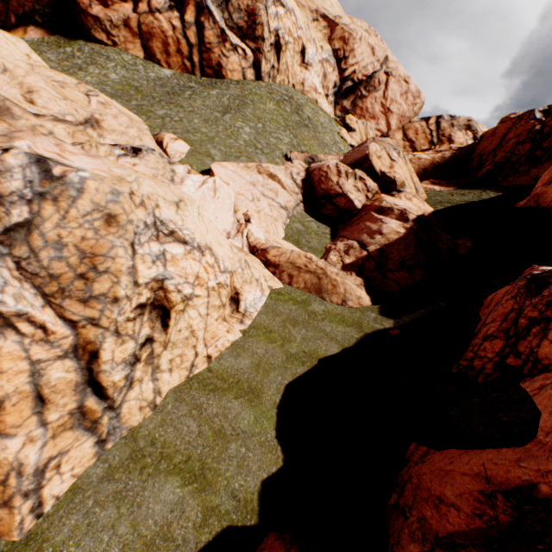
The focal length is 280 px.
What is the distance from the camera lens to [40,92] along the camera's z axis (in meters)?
17.0

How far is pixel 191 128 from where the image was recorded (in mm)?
26562

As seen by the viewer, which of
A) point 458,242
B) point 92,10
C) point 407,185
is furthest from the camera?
point 92,10

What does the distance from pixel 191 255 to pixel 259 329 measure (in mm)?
5178

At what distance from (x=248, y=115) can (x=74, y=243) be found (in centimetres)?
3101

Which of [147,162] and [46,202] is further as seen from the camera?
[147,162]

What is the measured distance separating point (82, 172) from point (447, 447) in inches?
531

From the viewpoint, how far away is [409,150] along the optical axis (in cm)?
6197

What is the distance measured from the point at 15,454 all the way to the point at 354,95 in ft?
239

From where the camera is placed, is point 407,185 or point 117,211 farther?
point 407,185

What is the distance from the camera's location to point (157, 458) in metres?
8.52

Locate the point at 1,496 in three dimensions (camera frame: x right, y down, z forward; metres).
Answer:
(-6.63, 5.32, 6.66)

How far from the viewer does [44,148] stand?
323 inches

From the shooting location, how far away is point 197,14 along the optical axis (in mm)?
34781

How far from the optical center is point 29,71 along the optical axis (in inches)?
752

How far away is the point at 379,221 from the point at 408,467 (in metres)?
15.9

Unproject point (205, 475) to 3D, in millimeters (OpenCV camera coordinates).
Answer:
(-2131, 6053, 8367)

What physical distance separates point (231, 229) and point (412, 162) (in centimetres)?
3446

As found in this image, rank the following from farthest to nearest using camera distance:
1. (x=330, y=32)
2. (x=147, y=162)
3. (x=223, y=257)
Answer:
(x=330, y=32) → (x=147, y=162) → (x=223, y=257)

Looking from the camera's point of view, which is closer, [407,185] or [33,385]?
[33,385]

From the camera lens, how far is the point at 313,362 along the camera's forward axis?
486 inches

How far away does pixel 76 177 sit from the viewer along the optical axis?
7848mm

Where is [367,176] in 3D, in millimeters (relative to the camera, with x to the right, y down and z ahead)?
(8612, -9339, 25875)
